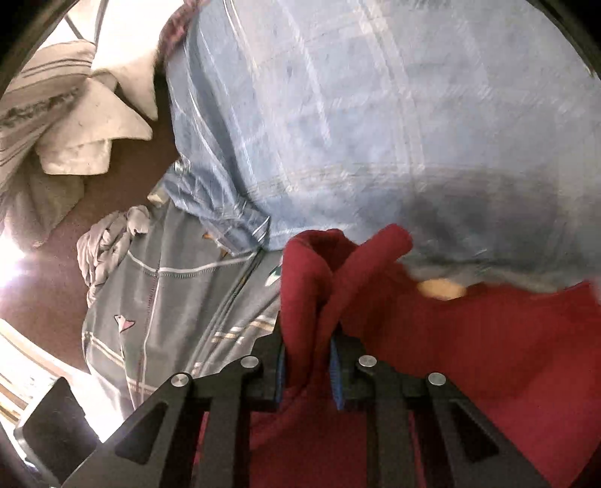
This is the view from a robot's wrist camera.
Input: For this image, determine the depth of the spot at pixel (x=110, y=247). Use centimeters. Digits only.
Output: 36.5
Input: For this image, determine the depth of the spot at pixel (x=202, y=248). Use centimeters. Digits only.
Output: 35.1
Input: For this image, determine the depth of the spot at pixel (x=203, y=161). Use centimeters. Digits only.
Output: 34.3
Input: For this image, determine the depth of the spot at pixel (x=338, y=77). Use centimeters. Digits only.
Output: 16.9
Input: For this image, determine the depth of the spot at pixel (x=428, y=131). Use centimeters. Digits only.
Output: 15.3
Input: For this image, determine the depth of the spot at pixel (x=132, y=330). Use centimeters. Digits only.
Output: 28.6
